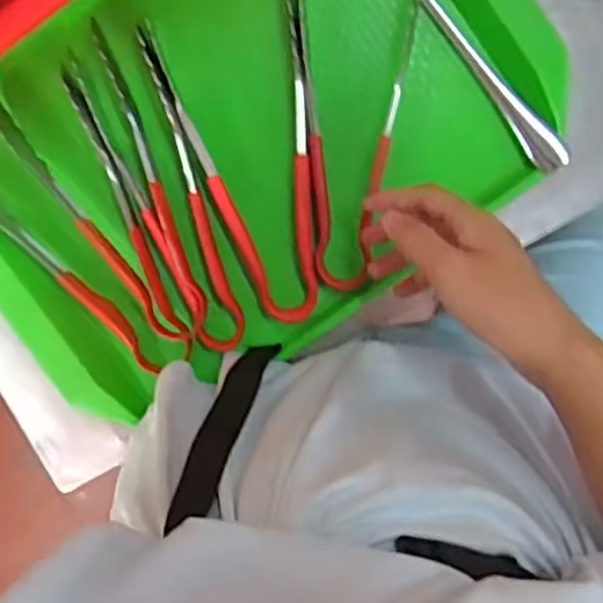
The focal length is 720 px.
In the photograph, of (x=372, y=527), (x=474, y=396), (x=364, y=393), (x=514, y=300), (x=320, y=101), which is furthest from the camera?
(x=320, y=101)

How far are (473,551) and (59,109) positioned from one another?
0.396 m

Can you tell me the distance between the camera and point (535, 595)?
28.5 cm

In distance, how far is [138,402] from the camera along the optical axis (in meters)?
0.531

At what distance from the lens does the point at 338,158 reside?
0.544m

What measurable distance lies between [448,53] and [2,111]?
0.323m

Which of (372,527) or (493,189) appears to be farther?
(493,189)

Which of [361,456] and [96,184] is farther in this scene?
[96,184]

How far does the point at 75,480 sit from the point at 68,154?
252 mm

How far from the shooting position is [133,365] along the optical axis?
52.9 centimetres

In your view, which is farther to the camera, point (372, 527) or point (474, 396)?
point (474, 396)

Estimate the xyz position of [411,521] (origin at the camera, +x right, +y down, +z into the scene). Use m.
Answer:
(0.051, 0.102, 0.352)

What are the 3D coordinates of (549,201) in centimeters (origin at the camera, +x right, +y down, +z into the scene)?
(18.4, -7.6, 54.4)

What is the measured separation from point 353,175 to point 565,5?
193 millimetres

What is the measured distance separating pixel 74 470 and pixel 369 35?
1.306 ft

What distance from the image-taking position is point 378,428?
1.325ft

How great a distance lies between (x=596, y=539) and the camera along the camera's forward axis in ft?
1.308

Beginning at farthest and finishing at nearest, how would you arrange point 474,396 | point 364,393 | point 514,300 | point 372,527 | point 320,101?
point 320,101 → point 474,396 → point 364,393 → point 514,300 → point 372,527

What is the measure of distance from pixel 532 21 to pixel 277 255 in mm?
238

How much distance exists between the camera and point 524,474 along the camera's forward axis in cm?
41.4

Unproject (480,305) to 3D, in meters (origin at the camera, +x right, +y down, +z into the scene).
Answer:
(0.094, 0.001, 0.387)

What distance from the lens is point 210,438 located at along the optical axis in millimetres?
417

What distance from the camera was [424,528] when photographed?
0.351 meters
